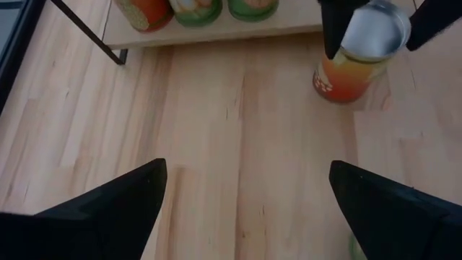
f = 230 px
> Distance from the jaw tips to the green-labelled can @ (x=247, y=10) along the approach axis?
a) 369mm
b) 227mm
b)
> Looking at this wrist-camera photo, should the end effector go up or down to be pointed right at the green-labelled can @ (x=247, y=10)?
a) down
b) up
b)
